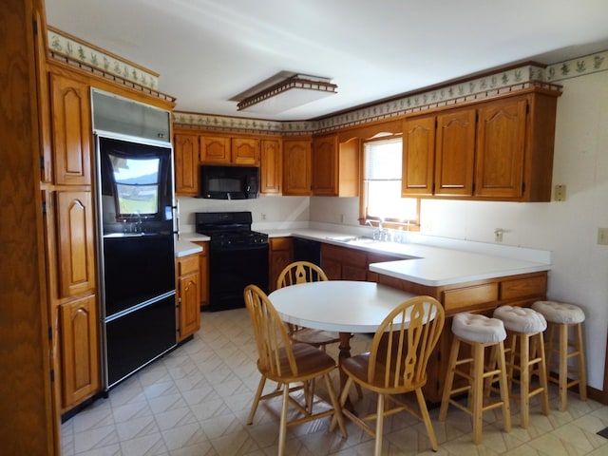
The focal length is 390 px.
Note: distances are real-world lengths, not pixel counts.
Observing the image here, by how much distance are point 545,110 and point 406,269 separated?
1507 millimetres

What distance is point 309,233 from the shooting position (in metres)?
5.02

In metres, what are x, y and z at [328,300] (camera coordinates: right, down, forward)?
(0.15, 0.44, 2.38)

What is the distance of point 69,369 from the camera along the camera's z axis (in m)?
2.43

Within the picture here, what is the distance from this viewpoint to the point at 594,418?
2.51 metres

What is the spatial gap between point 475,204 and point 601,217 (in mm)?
918

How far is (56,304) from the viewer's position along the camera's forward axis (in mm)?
2311

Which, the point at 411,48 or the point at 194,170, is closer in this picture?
the point at 411,48

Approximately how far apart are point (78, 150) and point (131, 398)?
169cm

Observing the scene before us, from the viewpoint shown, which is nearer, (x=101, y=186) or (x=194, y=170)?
(x=101, y=186)

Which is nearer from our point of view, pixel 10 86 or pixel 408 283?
pixel 10 86

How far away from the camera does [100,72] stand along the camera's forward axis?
101 inches

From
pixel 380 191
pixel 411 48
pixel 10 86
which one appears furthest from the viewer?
pixel 380 191

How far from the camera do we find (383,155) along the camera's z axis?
4.45m

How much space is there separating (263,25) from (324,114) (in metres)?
2.68

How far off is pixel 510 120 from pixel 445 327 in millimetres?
1572

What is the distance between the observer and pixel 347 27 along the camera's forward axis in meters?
2.22

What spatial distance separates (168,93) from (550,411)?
4.00m

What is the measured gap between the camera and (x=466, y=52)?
8.54 ft

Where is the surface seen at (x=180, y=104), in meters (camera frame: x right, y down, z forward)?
(-1.35, -1.35, 4.33)

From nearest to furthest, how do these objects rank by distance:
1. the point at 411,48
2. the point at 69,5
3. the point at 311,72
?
the point at 69,5 < the point at 411,48 < the point at 311,72

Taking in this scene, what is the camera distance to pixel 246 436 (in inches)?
90.1

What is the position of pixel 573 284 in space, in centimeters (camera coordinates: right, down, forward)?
(193, 40, 282)
